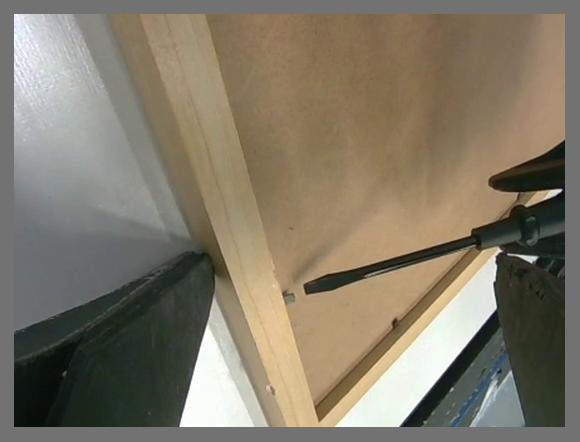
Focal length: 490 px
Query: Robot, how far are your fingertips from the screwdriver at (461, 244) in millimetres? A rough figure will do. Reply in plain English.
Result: 53 mm away.
